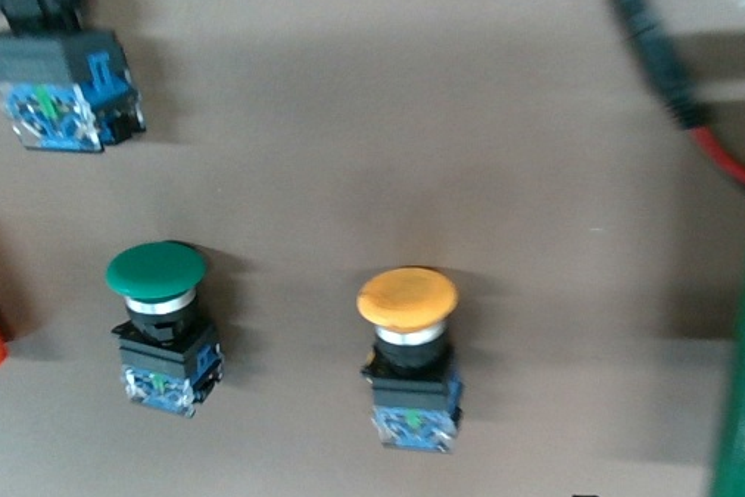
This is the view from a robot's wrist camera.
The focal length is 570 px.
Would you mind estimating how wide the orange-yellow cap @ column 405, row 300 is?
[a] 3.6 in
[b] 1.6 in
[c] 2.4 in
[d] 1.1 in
[b] 1.6 in
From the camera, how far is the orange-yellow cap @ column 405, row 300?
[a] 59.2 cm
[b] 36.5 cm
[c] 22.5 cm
[c] 22.5 cm
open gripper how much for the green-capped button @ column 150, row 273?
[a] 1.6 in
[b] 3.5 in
[a] 1.6 in
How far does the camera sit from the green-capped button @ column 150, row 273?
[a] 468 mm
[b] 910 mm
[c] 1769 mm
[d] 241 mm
[d] 241 mm
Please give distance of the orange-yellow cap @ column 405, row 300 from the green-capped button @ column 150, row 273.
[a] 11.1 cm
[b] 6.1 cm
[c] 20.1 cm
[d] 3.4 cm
[a] 11.1 cm
